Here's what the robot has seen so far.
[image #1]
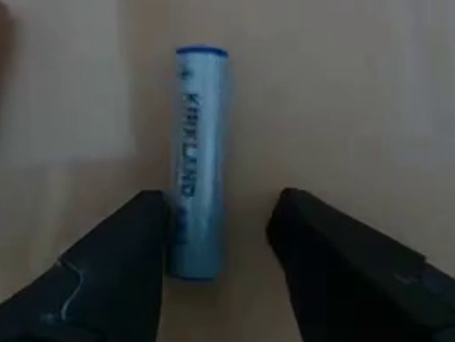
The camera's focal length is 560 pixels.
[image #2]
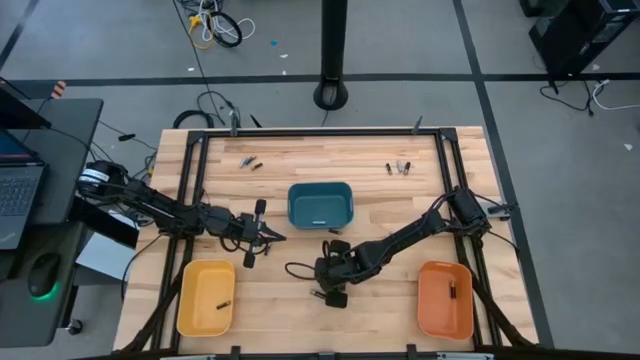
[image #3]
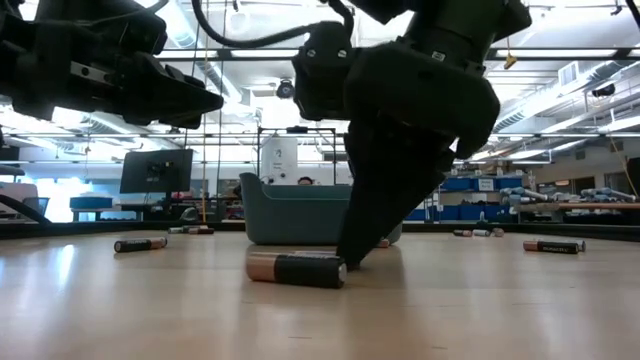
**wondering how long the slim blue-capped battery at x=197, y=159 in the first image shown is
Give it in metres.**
0.040 metres

